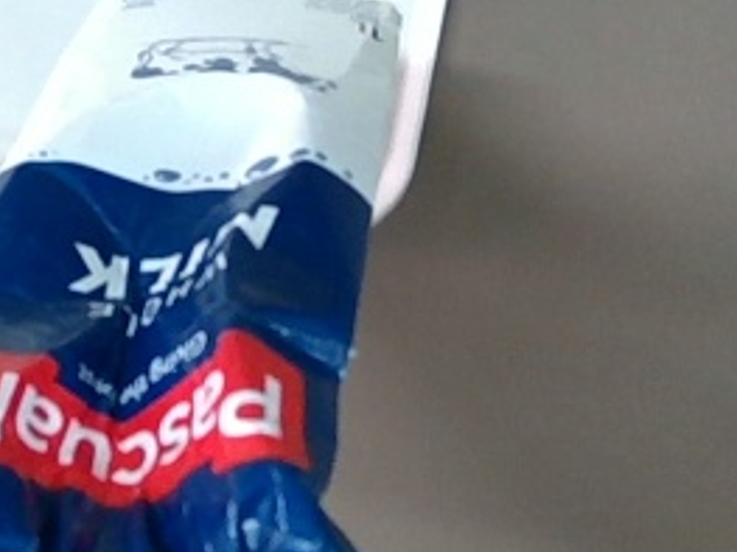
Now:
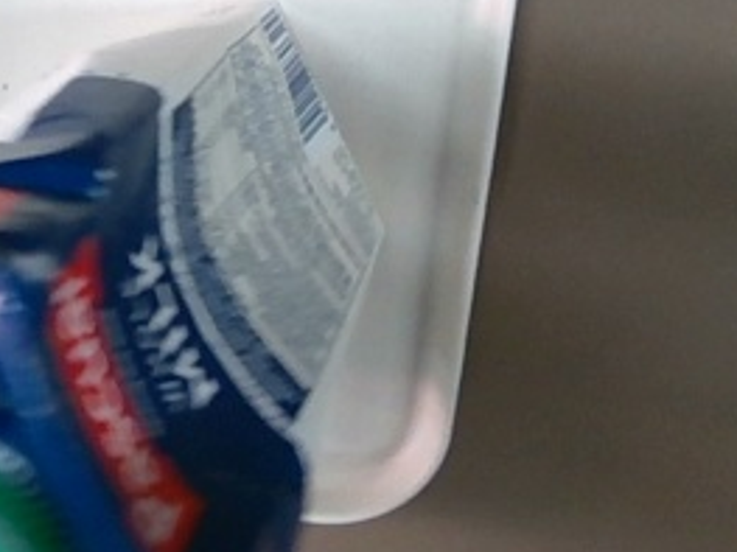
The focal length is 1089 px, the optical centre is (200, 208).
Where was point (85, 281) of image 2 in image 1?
moved
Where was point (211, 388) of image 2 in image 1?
moved
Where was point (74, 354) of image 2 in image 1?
moved
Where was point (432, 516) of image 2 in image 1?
[396, 243]
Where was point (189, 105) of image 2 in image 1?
moved
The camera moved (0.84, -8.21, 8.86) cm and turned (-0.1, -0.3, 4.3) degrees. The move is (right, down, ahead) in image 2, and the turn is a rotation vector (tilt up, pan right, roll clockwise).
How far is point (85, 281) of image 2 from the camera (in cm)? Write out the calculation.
In image 1: it moved, so can't triangulate
Depth by eye ≈ 11.0 cm
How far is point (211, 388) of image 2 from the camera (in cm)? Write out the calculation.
In image 1: it moved, so can't triangulate
Depth by eye ≈ 13.4 cm
